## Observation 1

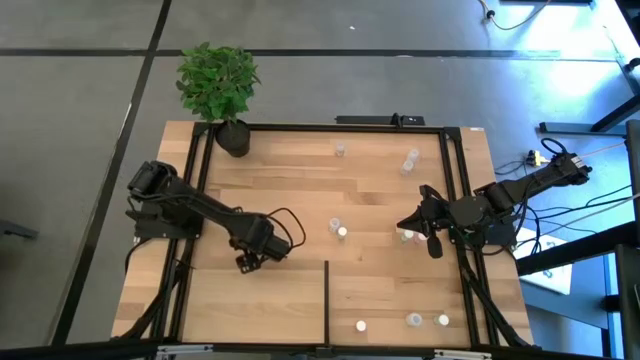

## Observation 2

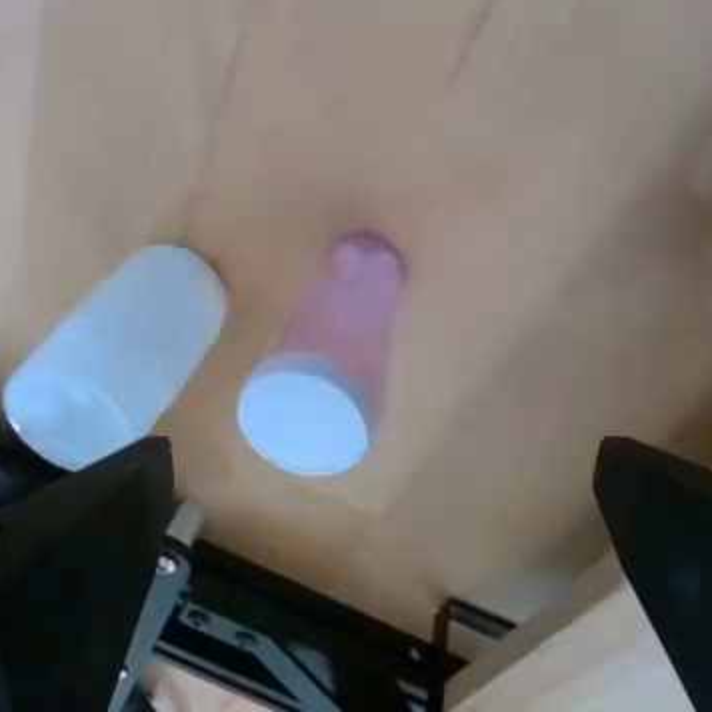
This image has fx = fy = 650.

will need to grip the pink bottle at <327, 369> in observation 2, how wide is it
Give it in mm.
Around 22 millimetres
